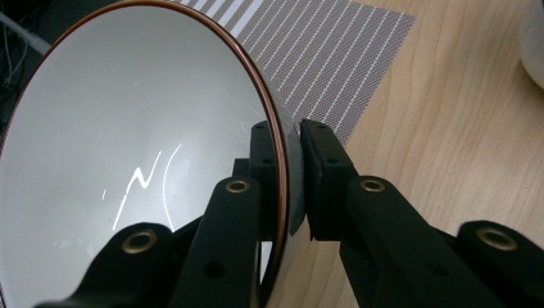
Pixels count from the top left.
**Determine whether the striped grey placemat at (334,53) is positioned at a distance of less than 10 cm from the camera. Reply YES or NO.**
NO

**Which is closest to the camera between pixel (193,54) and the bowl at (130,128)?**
pixel (193,54)

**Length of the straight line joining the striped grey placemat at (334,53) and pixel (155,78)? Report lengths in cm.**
approx. 16.5 cm

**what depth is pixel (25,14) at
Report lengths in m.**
approx. 1.269 m

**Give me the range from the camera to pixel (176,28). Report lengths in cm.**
approx. 12.0 cm

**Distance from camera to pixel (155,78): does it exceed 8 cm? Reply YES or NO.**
YES

